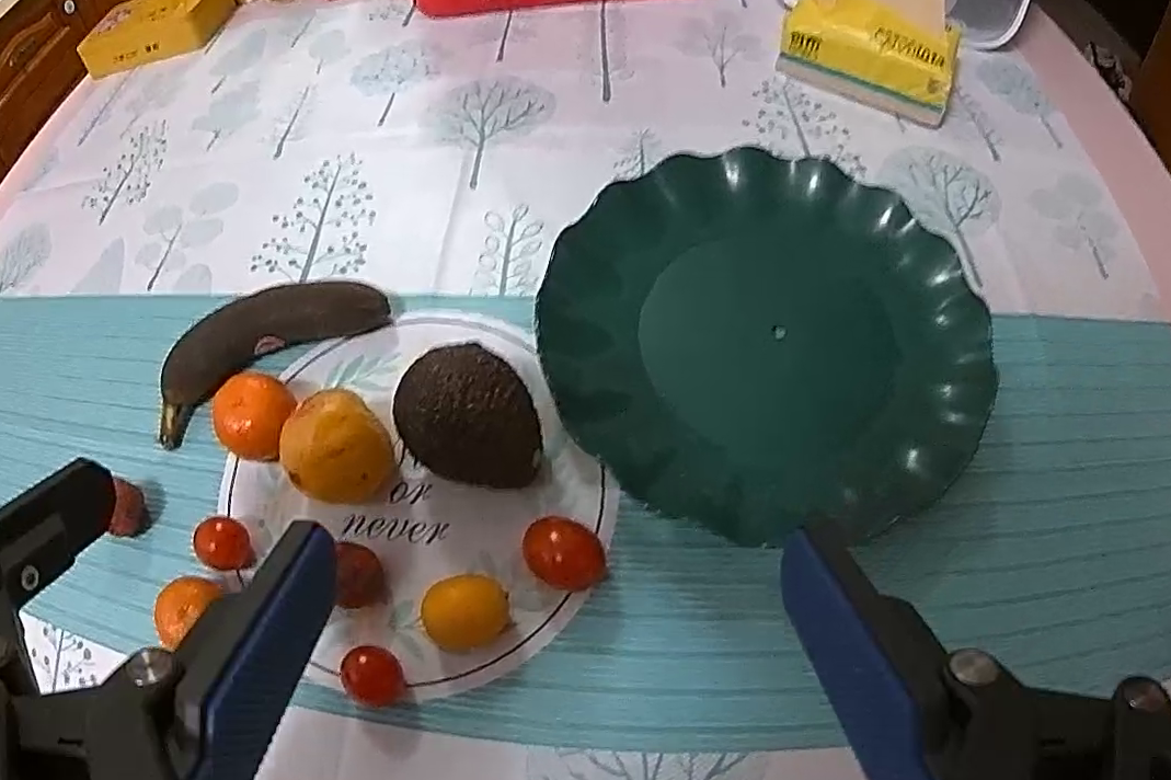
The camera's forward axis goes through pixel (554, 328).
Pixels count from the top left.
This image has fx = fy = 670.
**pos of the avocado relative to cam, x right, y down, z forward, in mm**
(-41, 25, 277)

